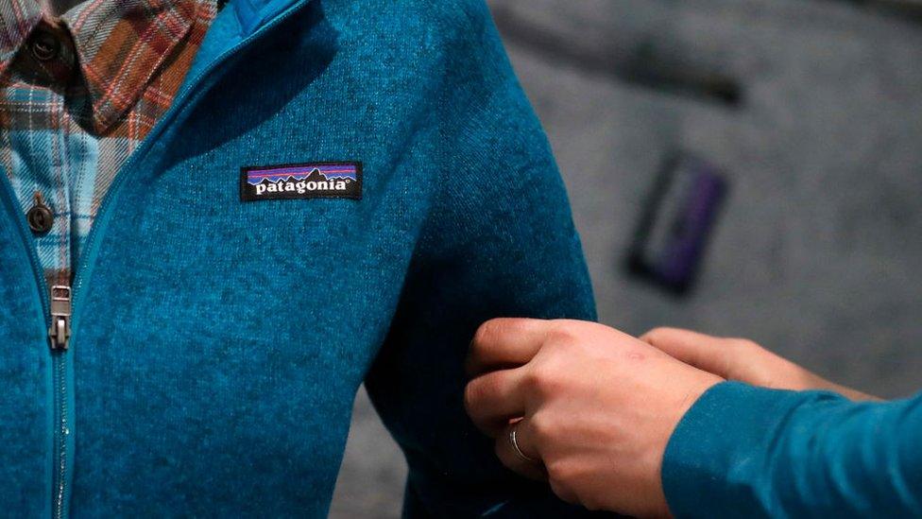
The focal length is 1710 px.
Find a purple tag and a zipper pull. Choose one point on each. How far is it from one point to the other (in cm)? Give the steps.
Purple tag: pixel (301, 181), depth ≈ 82.5 cm
Zipper pull: pixel (60, 317), depth ≈ 78.8 cm
Gap in the image plane ≈ 12.5 cm
Depth gap = 82.5 − 78.8 = 3.7 cm
Total distance = √(gap in the image plane² + depth gap²) = √(12.5² + 3.7²) = 13.0 cm
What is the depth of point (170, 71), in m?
0.837
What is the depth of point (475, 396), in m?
0.928
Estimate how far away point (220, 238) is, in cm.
81.4
